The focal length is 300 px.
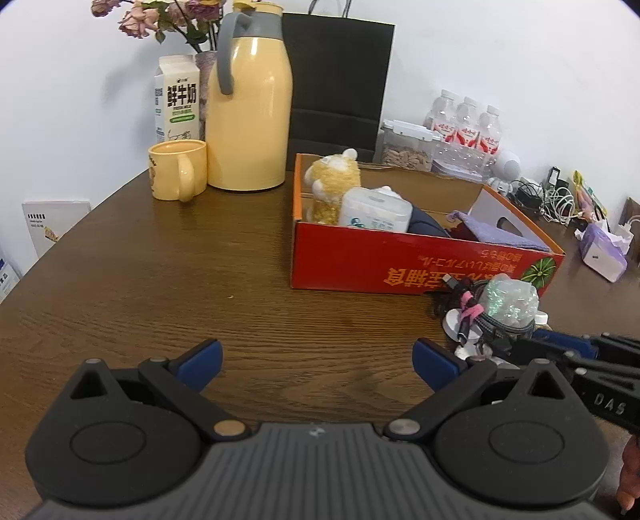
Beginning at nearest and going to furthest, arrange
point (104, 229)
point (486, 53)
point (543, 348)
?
point (543, 348) → point (104, 229) → point (486, 53)

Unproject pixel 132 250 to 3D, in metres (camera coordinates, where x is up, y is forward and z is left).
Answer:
(0.020, 0.301, 0.217)

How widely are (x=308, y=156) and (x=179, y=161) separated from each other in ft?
0.618

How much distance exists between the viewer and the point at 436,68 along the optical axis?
539mm

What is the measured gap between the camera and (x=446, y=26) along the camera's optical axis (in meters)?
0.472

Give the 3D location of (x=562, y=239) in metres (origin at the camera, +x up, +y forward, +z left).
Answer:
(0.066, 0.530, -0.576)

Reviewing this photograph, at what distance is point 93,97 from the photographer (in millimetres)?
546

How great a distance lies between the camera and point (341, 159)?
0.988 ft

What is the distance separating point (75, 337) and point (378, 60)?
23.89 inches

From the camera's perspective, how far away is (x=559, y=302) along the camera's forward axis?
0.317 meters

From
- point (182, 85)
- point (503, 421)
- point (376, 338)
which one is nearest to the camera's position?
point (503, 421)

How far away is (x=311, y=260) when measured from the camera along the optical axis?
0.853 feet

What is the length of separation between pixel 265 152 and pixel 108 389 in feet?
1.415

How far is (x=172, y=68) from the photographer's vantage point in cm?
40.4

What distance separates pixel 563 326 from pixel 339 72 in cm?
55.1

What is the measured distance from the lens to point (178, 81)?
417mm

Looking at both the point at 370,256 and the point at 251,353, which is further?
the point at 370,256

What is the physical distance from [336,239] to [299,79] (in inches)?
16.39

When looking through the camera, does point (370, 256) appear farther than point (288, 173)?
No

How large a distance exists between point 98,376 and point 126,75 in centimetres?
81.6

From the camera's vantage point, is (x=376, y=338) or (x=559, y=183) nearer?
(x=376, y=338)

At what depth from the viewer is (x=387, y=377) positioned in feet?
0.691

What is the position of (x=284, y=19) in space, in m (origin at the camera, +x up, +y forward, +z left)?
(0.471, 0.419, 0.064)
